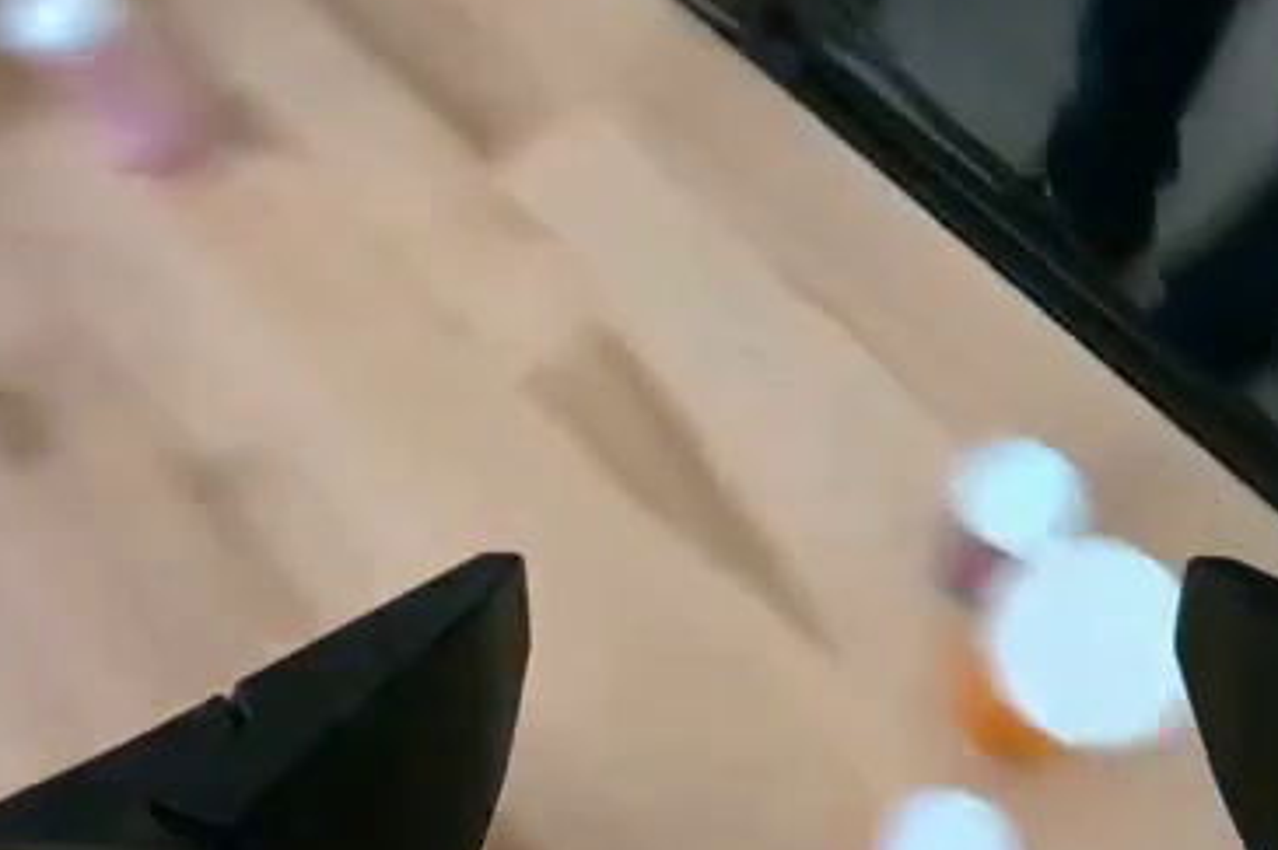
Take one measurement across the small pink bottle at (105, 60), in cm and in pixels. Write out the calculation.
True size ≈ 3.1 cm
Edge pixels: (70, 99), (141, 22)
Size in the image = √((141 - 70)² + (99 - 22)²) = 105 px
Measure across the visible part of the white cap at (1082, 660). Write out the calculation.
True size ≈ 4.4 cm
Edge pixels: (1075, 540), (1088, 746)
Size in the image = √((1088 - 1075)² + (746 - 540)²) = 206 px
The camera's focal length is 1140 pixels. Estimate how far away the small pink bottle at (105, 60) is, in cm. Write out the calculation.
Depth = focal length × true size / size in the image = 1140 × 3.1 / 105 = 33.7 cm
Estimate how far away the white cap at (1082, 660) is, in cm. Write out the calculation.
Depth = focal length × true size / size in the image = 1140 × 4.4 / 206 = 24.3 cm
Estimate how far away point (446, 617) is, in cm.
8.9
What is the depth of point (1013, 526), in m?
0.272
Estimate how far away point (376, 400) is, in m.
0.338
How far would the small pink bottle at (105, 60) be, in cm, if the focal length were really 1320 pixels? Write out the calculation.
Depth = focal length × true size / size in the image = 1320 × 3.1 / 105 = 39.0 cm
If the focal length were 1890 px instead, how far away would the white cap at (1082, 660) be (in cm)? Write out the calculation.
Depth = focal length × true size / size in the image = 1890 × 4.4 / 206 = 40.4 cm
